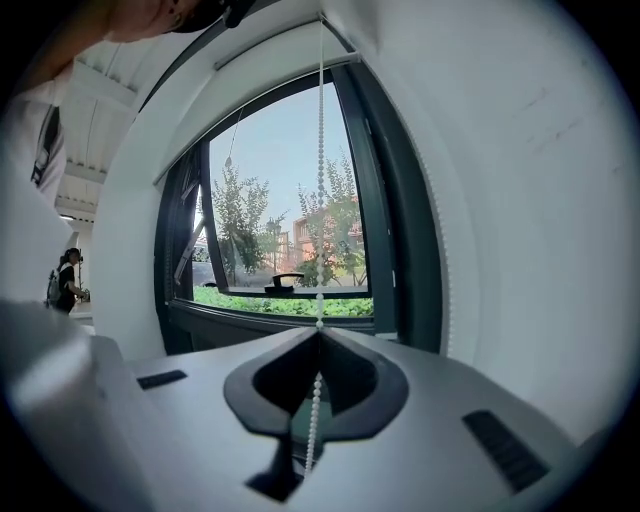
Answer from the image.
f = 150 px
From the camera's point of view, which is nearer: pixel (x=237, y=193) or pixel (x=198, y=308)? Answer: pixel (x=198, y=308)
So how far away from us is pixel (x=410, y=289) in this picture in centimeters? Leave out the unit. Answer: 16.8
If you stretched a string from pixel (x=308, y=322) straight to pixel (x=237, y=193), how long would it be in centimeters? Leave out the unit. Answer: 55.4
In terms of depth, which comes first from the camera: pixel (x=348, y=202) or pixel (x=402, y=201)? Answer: pixel (x=402, y=201)
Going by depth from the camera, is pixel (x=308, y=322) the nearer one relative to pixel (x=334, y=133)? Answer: Yes
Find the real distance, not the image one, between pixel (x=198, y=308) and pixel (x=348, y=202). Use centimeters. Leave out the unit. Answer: 51.2
